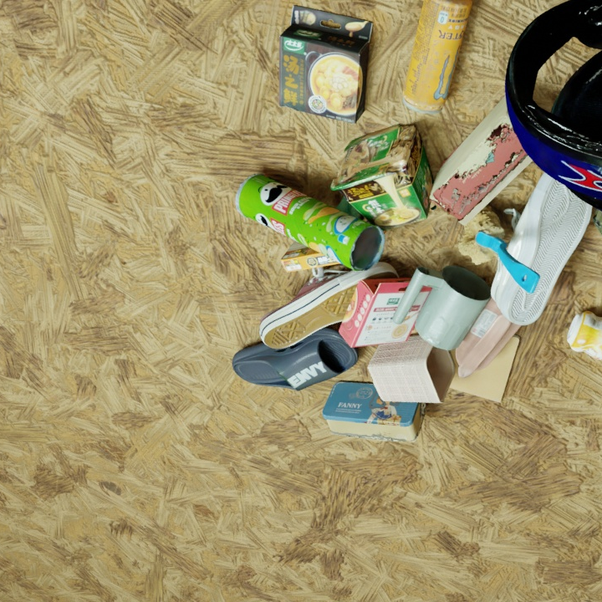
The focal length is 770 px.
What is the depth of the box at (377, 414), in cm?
134.8
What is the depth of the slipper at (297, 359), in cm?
133.9
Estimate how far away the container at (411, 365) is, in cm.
125.3
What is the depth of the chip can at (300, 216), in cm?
110.7
